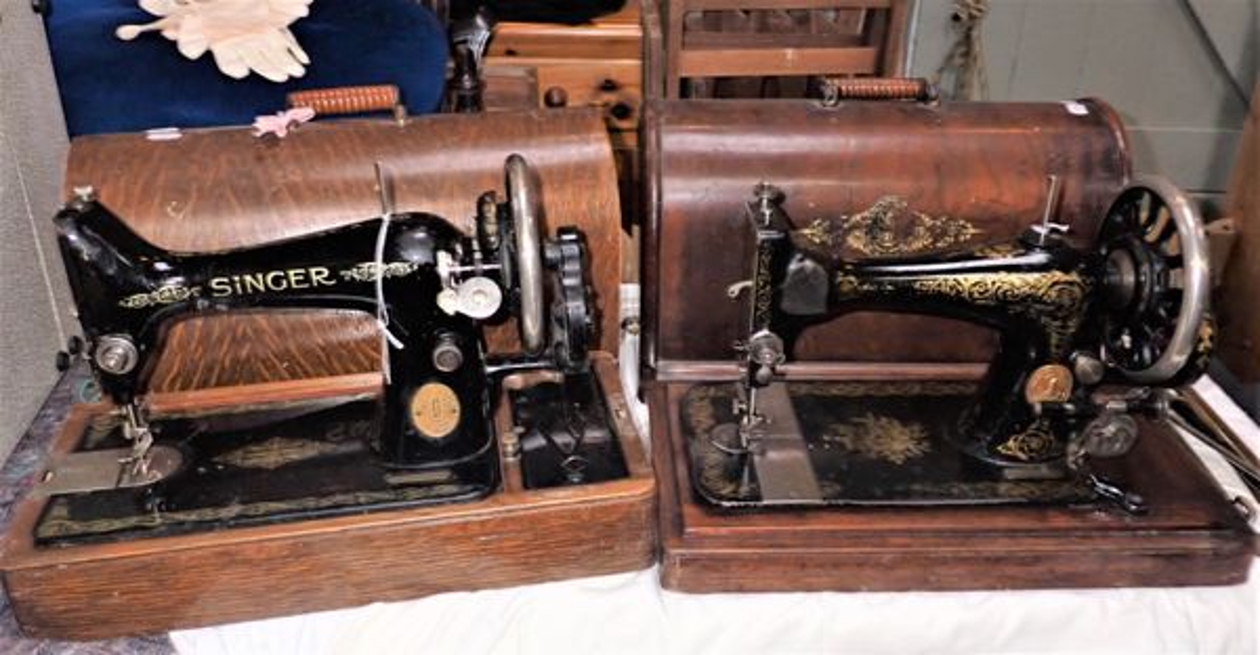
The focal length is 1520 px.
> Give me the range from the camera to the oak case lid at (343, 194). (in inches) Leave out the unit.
48.3
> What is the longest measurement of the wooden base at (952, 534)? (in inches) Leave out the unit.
16.5
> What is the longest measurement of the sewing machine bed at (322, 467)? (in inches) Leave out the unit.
16.1
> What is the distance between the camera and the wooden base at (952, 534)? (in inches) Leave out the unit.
42.9
